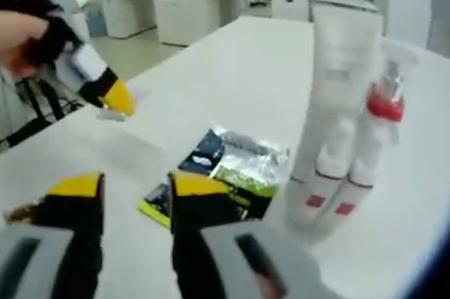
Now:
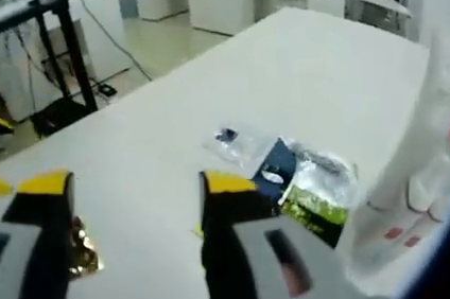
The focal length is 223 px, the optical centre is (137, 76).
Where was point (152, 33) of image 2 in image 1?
[121, 50]
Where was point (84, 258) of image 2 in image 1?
hidden
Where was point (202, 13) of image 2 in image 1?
[168, 28]
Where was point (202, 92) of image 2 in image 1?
[148, 98]
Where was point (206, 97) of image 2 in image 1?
[151, 101]
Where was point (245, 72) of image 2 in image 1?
[189, 79]
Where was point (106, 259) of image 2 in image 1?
hidden
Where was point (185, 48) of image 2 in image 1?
[153, 63]
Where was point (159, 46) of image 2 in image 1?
[128, 62]
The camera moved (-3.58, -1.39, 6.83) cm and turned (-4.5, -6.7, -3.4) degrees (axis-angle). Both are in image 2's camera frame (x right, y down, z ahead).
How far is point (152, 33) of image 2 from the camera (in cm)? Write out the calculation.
In image 1: (121, 50)
Lens distortion: small
Without the rotation = (121, 50) rotated by (4.5, 6.7, 3.4) degrees = (149, 32)
Shift in x = 149 - 152 = -3 px, too small to triangulate
Estimated depth ≈ 306.7 cm
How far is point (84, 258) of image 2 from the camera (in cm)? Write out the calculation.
In image 1: hidden, so can't triangulate
Estimated depth ≈ 14.0 cm
